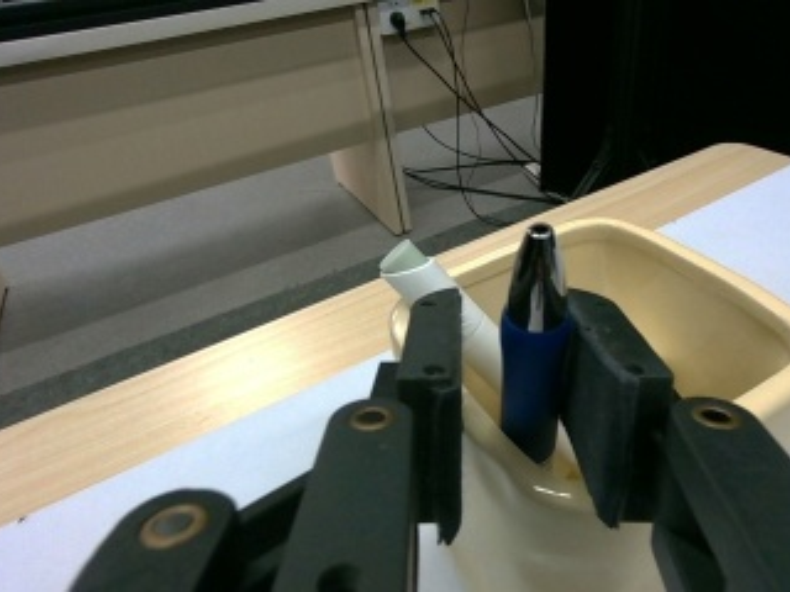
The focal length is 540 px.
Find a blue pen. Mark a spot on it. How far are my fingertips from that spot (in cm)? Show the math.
Where the fingertips would meet: pixel (511, 331), depth ≈ 11.4 cm
Blue pen: pixel (534, 324), depth ≈ 9.0 cm
Ahead = object depth - fingertip depth = 9.0 - 11.4 = -2.4 cm
Right of the fingertips ≈ 0.2 cm
Down from the fingertips ≈ -0.3 cm
Straight-line distance = √(ahead² + right² + down²) = √((-2.4)² + 0.2² + (-0.3)²) = 2.4 cm
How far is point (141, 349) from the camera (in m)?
1.453
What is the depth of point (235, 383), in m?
0.317
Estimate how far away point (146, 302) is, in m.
1.639
